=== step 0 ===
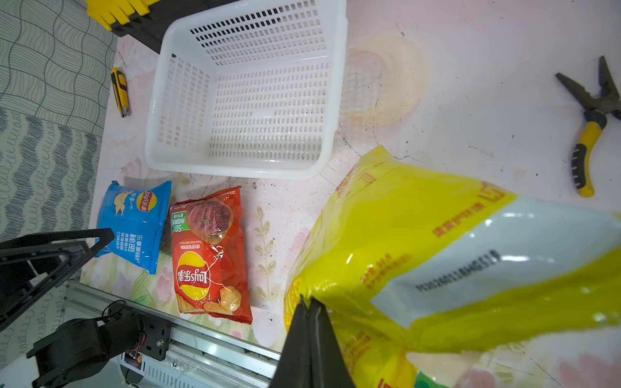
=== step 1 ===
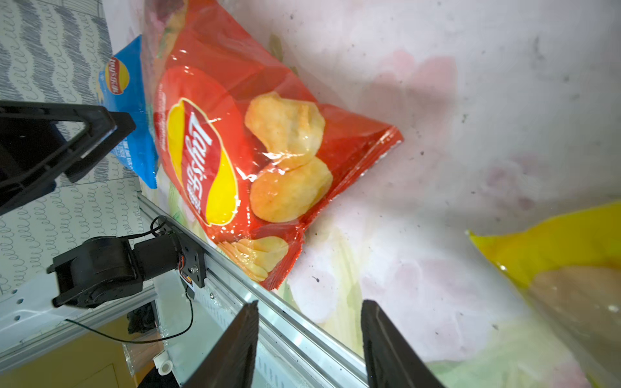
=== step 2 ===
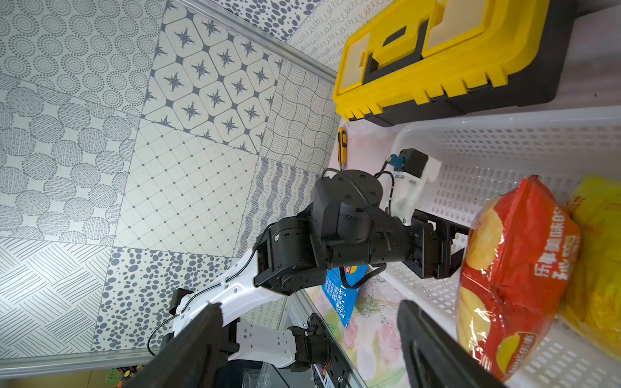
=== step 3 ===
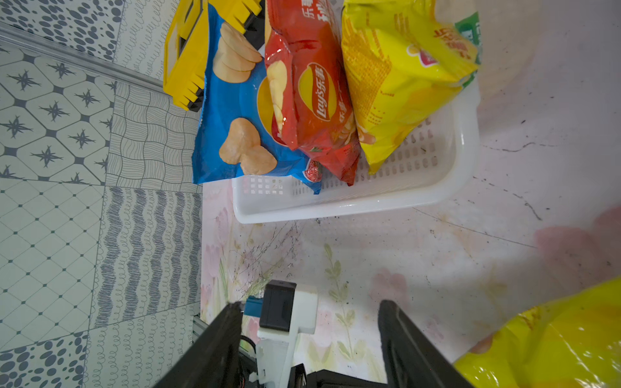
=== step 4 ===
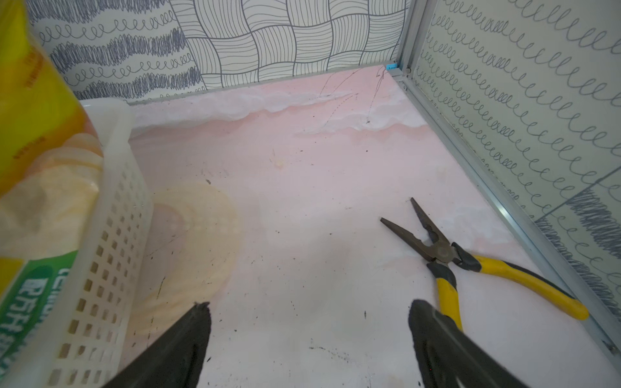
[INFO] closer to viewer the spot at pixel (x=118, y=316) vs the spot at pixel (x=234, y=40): spot at pixel (x=118, y=316)
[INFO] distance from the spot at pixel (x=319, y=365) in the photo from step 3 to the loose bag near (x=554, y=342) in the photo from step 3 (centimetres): 31.0
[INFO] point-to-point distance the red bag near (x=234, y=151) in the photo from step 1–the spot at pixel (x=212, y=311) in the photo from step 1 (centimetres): 35.1
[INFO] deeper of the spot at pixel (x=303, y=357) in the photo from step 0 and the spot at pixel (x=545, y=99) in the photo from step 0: spot at pixel (x=545, y=99) in the photo from step 0
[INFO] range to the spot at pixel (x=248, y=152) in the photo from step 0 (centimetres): 43.7
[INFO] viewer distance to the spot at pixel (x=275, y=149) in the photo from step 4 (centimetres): 29.6
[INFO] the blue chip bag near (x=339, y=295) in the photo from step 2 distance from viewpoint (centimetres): 53.1
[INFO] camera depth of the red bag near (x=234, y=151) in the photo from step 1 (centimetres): 11.5
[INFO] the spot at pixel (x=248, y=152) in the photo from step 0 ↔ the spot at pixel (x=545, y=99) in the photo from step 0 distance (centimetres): 45.9
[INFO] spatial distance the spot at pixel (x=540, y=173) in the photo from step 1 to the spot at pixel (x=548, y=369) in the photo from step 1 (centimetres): 8.3
